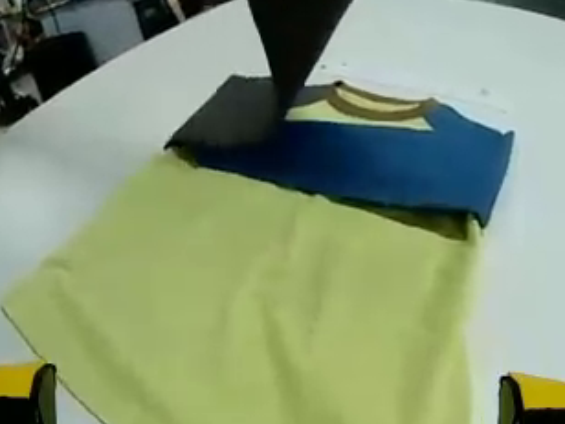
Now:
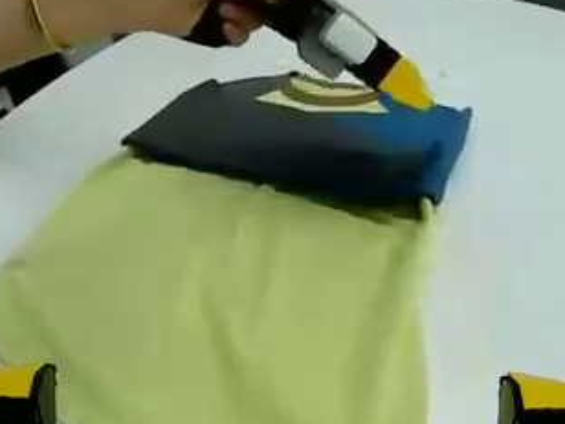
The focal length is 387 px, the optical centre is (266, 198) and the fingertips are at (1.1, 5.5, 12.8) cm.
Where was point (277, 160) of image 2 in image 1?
[327, 171]
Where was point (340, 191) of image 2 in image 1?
[390, 207]
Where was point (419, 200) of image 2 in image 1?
[466, 221]
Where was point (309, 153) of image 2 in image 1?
[358, 166]
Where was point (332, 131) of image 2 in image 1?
[381, 145]
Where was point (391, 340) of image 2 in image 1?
[440, 357]
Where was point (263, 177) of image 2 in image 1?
[313, 187]
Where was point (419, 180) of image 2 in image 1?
[467, 200]
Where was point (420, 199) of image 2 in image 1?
[468, 219]
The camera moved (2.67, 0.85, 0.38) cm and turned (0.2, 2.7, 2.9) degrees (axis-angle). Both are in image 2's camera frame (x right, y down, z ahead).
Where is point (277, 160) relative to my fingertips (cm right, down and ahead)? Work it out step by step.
In image 1: (327, 171)
Lens distortion: small
Without the rotation = (327, 171) rotated by (-0.2, -2.7, -2.9) degrees = (307, 170)
Shift in x = 307 - 277 = 30 px
Pixels from centre = 307 - 266 = 41 px
Depth = (focal length * move right - pixels from centre * move ahead) / shift = (387 * 2.67 - 41 * 0.38) / 30 = (1033.29 - 15.58) / 30 = 1017.71 / 30 = 33.9 cm
Right of the camera = (x - centre x) * depth / focal length = (277 - 266) * 33.9 / 387 = 1.0 cm
Down from the camera = (y - centre y) * depth / focal length = (160 - 198) * 33.9 / 387 = -3.3 cm
From the fingertips = (right, down, depth) - fingertips = (1.0, -3.3, 33.9) - (1.1, 5.5, 12.8) = (-0.1, -8.8, 21.1) cm
Between the fingers? no
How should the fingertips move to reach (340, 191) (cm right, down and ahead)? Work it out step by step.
In image 1: (390, 207)
Lens distortion: too large to triangulate
Depth by eye ≈ 29.4 cm
Right of the camera = (x - centre x) * depth / focal length = (340 - 266) * 29.4 / 387 = 5.6 cm
Down from the camera = (y - centre y) * depth / focal length = (191 - 198) * 29.4 / 387 = -0.5 cm
From the fingertips = (right, down, depth) - fingertips = (5.6, -0.5, 29.4) - (1.1, 5.5, 12.8) = (4.5, -6.0, 16.6) cm
Between the fingers? no
